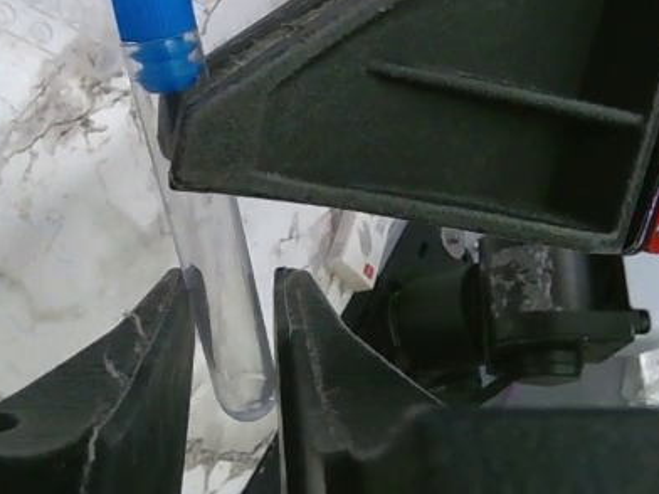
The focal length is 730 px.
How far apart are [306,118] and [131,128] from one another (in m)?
0.267

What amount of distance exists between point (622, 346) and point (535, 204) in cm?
27.8

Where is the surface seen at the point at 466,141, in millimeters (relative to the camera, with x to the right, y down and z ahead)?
(24, -19, 131)

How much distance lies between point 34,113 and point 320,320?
0.260 metres

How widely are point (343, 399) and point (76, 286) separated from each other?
0.268 m

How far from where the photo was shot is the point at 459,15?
0.402ft

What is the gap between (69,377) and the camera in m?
0.090

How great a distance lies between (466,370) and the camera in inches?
18.16

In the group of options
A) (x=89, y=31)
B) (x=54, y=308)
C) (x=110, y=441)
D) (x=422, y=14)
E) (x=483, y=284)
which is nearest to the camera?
(x=110, y=441)

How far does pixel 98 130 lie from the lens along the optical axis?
13.70 inches

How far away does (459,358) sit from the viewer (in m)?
0.449

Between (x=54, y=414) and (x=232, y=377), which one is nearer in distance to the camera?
(x=54, y=414)

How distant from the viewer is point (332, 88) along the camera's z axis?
119 mm

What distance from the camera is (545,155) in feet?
0.452

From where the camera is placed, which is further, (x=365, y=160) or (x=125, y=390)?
(x=365, y=160)

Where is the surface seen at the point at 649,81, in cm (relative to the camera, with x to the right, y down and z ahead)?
(5.4, -2.8, 12.5)

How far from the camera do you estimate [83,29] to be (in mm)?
351

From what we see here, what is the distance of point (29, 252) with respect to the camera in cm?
30.9

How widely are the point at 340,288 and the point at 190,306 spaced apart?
33.2 cm

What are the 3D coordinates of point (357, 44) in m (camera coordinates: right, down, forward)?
(0.004, -0.033, 0.118)

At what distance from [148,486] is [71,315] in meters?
0.269

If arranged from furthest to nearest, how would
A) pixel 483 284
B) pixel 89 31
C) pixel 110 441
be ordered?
pixel 483 284, pixel 89 31, pixel 110 441

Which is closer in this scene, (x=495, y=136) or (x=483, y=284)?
(x=495, y=136)
